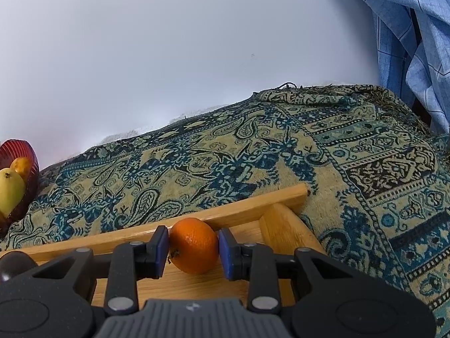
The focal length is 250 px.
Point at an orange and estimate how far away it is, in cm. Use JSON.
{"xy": [194, 246], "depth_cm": 13.6}
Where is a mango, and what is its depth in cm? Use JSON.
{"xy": [8, 190], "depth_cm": 33.5}
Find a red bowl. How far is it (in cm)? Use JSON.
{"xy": [26, 150], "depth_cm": 41.5}
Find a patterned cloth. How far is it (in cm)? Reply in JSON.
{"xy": [230, 167], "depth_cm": 27.5}
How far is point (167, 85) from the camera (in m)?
0.48
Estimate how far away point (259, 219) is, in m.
0.19
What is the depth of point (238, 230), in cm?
19.0
